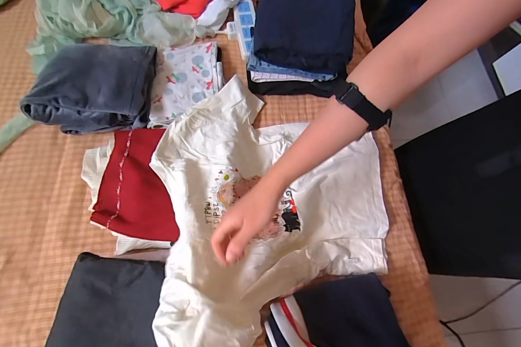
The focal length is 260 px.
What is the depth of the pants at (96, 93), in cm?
55.6
